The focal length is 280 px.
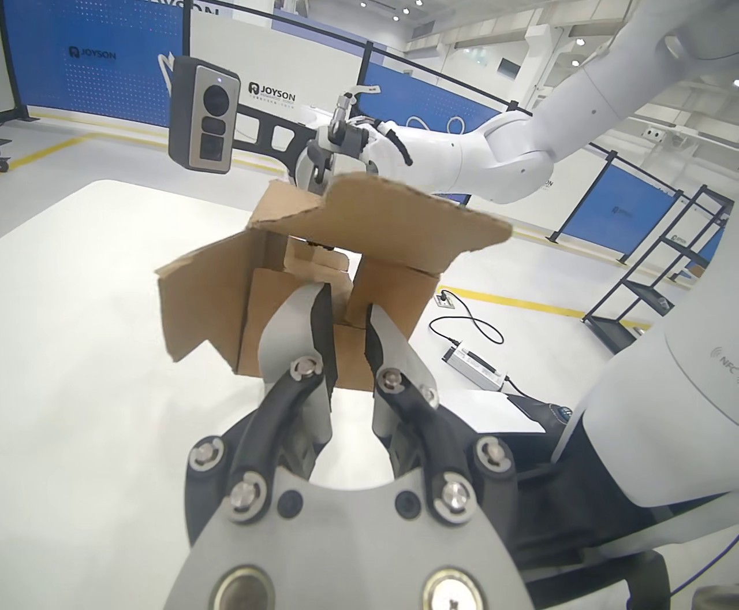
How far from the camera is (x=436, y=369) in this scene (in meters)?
1.29

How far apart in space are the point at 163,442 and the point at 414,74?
3.18 m

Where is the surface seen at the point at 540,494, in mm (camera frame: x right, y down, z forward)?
(425, 418, 596)

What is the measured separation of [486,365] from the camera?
1259 mm

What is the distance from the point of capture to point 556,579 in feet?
1.77

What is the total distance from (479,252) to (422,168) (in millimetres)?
2476

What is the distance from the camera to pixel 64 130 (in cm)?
216.8

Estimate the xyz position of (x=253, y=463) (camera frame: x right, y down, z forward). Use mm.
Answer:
(-23, 36, 63)

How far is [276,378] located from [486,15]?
22.087ft

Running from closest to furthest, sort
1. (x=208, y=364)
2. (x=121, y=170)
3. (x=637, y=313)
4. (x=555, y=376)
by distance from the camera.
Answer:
1. (x=208, y=364)
2. (x=555, y=376)
3. (x=121, y=170)
4. (x=637, y=313)

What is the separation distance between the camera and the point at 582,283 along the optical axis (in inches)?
104.71

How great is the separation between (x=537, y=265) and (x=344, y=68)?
251.3cm

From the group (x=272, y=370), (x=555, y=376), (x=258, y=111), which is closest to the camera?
(x=272, y=370)

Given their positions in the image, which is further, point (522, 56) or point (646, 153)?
point (522, 56)

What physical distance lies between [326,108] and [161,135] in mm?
1553

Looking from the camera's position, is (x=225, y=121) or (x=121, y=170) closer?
(x=225, y=121)

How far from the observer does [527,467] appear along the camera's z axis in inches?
25.42

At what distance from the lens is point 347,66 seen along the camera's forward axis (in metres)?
2.22

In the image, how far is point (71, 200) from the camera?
43.1 centimetres

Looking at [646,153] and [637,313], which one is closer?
[637,313]

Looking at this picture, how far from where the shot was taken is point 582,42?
143.76 inches

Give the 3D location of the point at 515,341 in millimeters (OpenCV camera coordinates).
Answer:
(972, 184, 1629)

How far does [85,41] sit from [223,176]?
1553mm
